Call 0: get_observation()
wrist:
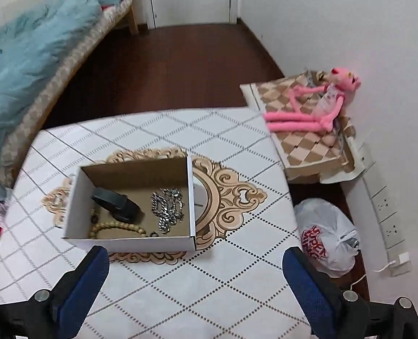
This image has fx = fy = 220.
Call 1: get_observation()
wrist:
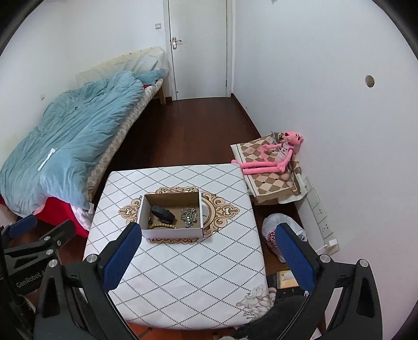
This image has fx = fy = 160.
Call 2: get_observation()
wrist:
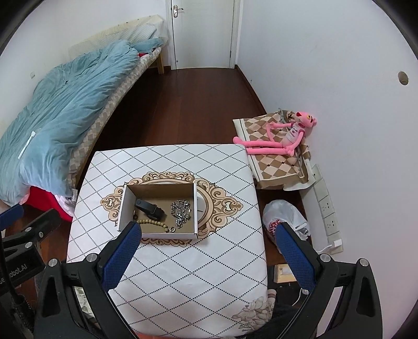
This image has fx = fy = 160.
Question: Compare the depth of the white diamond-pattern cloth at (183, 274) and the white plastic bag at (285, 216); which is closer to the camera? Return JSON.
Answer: {"value": "white diamond-pattern cloth"}

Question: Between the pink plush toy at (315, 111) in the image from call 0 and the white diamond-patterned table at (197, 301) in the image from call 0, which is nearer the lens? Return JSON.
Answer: {"value": "white diamond-patterned table"}

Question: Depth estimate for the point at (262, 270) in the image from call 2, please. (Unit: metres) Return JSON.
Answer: {"value_m": 0.324}

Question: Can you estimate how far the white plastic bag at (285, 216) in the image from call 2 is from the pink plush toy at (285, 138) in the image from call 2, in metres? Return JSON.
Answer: {"value_m": 0.405}

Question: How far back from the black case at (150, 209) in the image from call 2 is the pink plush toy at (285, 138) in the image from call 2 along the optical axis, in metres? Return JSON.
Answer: {"value_m": 0.412}

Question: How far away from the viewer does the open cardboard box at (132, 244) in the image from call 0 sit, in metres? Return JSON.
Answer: {"value_m": 0.260}

